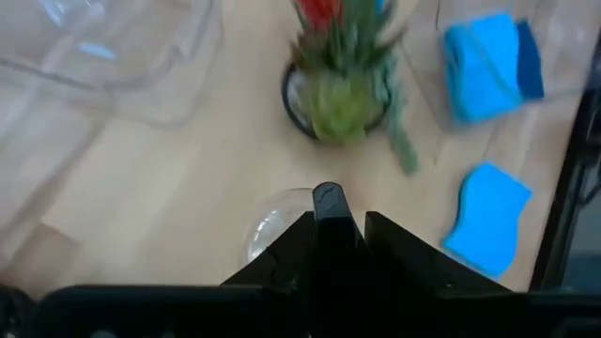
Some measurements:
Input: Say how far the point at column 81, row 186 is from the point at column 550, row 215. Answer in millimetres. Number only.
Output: 489
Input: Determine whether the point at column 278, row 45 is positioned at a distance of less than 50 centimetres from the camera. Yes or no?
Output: yes
